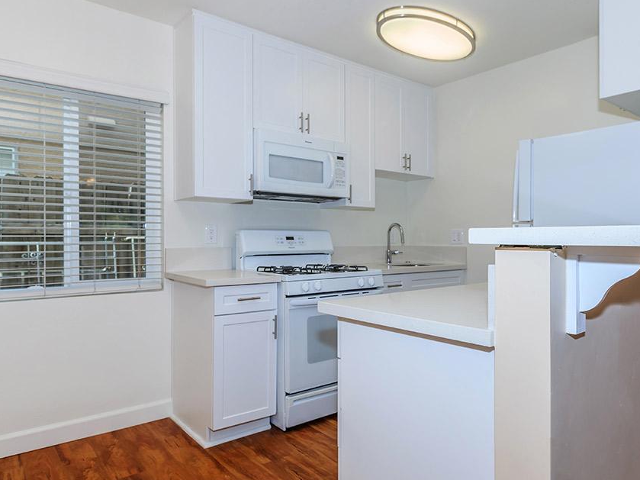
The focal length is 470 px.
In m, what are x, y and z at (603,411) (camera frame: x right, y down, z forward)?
(0.70, 0.42, 1.14)

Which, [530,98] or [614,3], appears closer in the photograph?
[614,3]

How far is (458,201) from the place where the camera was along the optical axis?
3.86 m

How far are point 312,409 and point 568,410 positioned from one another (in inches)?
78.8

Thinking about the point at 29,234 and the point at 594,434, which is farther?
the point at 29,234

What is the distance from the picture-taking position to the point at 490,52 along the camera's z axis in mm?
3283

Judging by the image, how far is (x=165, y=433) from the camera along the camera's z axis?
8.88 feet

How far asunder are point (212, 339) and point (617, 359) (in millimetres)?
1866

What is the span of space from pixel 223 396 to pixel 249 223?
1232mm

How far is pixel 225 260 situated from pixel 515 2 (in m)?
2.32

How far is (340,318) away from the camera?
5.11 feet

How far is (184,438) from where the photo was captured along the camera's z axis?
263cm

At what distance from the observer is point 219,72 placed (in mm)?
2801

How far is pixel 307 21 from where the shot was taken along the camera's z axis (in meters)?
2.84

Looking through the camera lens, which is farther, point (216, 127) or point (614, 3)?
point (216, 127)

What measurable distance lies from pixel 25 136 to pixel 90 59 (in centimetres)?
57

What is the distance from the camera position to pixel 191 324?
2.72 metres

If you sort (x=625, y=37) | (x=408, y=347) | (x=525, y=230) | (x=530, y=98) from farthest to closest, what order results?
1. (x=530, y=98)
2. (x=625, y=37)
3. (x=408, y=347)
4. (x=525, y=230)

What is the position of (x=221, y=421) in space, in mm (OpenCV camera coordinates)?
(-514, 951, 2476)

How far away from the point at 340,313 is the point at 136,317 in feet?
5.95

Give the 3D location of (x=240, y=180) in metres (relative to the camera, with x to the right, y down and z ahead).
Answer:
(-0.48, -0.36, 2.89)

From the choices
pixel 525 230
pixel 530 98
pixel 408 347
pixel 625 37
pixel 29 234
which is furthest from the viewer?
pixel 530 98

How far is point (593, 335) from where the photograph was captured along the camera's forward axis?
1.07m
